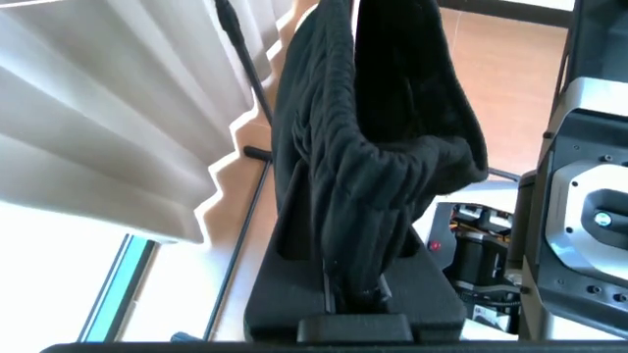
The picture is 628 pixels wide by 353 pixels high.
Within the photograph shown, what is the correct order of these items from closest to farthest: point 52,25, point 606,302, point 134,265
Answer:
point 606,302
point 52,25
point 134,265

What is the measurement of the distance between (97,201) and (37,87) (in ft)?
0.930

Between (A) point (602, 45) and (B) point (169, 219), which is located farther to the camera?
(B) point (169, 219)

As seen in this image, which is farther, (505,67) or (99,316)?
(505,67)

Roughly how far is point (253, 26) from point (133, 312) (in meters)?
1.173

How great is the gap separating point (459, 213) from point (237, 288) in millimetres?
839

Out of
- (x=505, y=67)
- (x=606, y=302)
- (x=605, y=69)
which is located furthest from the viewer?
(x=505, y=67)

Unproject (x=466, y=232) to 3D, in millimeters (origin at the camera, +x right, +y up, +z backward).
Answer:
(502, -174, -1017)

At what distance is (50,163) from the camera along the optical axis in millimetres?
618

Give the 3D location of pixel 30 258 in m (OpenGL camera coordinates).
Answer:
(-0.777, -0.223, -0.888)

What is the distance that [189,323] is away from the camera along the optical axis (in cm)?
118.4

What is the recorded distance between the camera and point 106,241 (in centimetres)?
116.0

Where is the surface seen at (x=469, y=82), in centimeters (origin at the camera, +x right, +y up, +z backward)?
(69.8, 41.8, -138.3)

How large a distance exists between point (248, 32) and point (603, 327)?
122.4 centimetres

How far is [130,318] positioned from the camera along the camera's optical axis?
3.953 ft

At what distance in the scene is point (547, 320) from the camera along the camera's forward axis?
351 mm

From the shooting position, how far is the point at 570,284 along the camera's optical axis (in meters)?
0.378

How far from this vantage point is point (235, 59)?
3.746ft

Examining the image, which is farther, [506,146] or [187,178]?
[506,146]

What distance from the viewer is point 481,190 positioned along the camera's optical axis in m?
1.047

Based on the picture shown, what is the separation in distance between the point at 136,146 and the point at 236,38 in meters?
0.362

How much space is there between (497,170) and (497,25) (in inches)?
28.53

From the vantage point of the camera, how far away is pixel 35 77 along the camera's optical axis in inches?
20.03
